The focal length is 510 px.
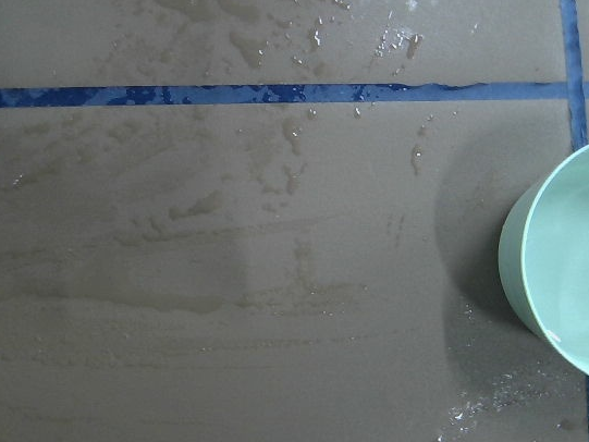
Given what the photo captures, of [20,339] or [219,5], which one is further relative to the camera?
[219,5]

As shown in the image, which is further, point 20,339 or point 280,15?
point 280,15

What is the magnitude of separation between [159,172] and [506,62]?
0.20 m

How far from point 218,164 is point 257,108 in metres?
0.04

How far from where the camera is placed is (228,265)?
266 millimetres

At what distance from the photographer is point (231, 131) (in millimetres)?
271

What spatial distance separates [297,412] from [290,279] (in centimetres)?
7.0

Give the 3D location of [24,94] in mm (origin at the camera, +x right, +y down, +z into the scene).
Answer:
(-141, -66, 262)

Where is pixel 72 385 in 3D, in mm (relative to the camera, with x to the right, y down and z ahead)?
(-113, 84, 254)

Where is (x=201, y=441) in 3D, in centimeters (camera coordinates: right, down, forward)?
(-4.8, 11.4, 25.9)

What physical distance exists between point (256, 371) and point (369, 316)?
0.219 feet

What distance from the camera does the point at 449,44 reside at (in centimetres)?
28.7

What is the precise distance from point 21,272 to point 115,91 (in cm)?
10.5

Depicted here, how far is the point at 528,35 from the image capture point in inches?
11.49

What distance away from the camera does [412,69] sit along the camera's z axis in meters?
0.28

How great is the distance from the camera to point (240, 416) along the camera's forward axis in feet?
0.86

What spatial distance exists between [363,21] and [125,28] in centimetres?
12.9

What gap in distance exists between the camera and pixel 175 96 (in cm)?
26.9

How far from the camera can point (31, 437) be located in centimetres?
25.0

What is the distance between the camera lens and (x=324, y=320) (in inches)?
10.62
